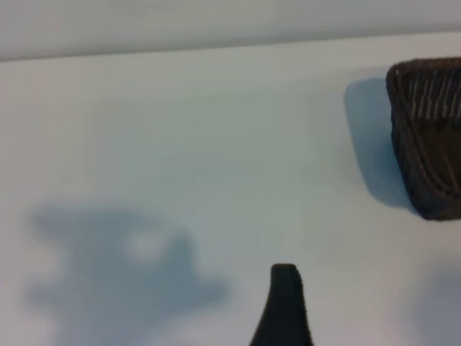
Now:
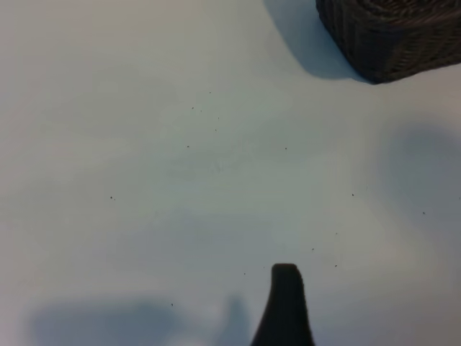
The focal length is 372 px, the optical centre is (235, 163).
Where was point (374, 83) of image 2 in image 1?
[426, 219]
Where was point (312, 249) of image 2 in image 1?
out of view
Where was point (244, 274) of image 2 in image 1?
out of view
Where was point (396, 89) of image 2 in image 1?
[443, 229]
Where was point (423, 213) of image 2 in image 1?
out of view
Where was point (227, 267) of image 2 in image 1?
out of view
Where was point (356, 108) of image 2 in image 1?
[405, 239]
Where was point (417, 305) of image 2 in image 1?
out of view
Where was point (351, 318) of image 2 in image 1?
out of view
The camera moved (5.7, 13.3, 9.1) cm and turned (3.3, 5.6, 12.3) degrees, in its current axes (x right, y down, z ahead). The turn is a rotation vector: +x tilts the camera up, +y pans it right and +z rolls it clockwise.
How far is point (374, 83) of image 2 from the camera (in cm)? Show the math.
In image 1: (426, 219)
Lens distortion: small
With the camera's turn undone = (426, 219) rotated by (-3.3, -5.6, -12.3) degrees = (393, 201)
Disparity in y = 201 − 83 = 118 px
Pixels from centre = 201 − 163 = 38 px
Depth = (focal length × move down − pixels from centre × move ahead) ÷ disparity = (372 × 13.3 − 38 × 9.1) ÷ 118 = (4947.6 − 345.8) ÷ 118 = 4601.8 ÷ 118 = 39.0 cm
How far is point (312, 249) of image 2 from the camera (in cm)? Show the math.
In image 1: out of view, so can't triangulate
Estimated depth ≈ 31.0 cm
